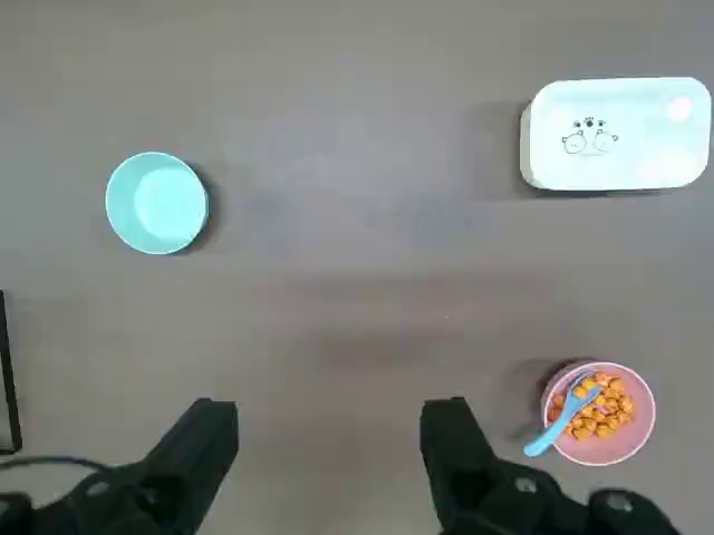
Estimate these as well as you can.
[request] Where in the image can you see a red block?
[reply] Red block not found
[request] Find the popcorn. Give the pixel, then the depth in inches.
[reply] (608, 410), 22.2 in
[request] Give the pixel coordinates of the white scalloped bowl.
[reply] Not in frame
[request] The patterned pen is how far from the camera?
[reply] Patterned pen not found
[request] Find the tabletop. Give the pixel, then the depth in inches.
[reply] (335, 312), 22.4 in
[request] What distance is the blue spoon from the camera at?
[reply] 21.2 in
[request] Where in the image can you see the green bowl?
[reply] (157, 202)
